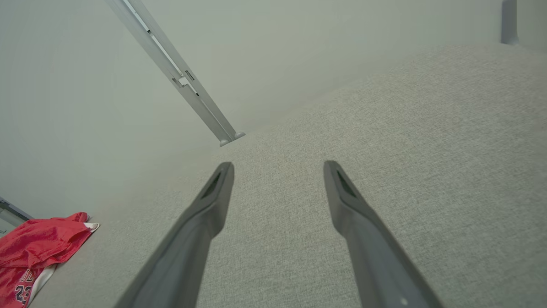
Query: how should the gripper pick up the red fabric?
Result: pinch a raised fold between the fingers and lift it slowly so it doesn't slip out.
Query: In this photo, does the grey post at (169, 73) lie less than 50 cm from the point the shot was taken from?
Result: no
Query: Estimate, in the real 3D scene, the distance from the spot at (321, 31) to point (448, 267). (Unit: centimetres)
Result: 66.7 cm
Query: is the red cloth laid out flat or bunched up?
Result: bunched up
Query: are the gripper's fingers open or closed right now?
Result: they're open
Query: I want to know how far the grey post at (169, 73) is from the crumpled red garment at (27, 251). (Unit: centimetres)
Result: 55.0 cm
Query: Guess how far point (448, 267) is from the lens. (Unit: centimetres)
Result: 15.4 cm
